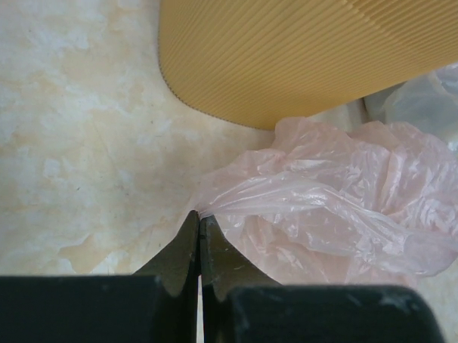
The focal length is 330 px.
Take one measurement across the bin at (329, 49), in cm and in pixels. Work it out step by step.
Actual size: about 25.9 cm
Edge pixels: (159, 63), (451, 63)
Size in pixels = 451 - 159 = 292 px
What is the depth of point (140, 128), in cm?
32.9
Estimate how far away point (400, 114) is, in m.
0.441
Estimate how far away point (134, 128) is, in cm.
32.5
